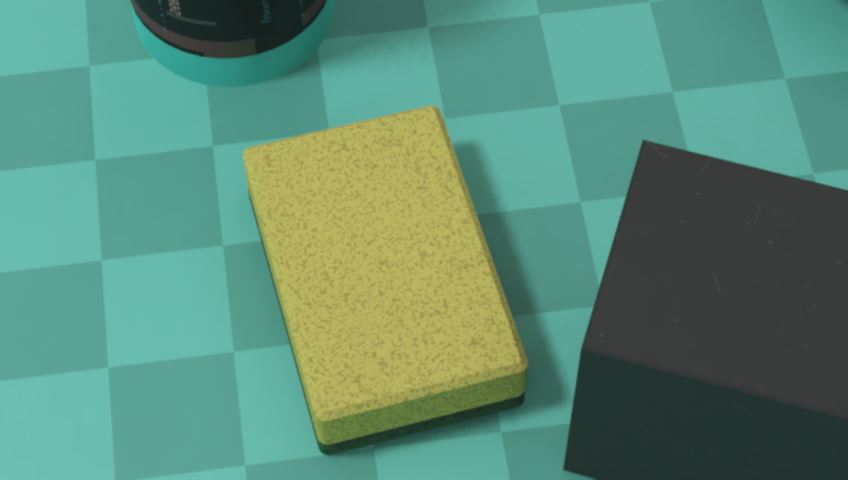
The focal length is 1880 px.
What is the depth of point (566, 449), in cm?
51.3
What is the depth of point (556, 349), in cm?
54.5
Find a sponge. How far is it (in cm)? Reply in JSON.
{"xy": [384, 280], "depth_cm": 52.8}
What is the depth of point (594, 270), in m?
0.56
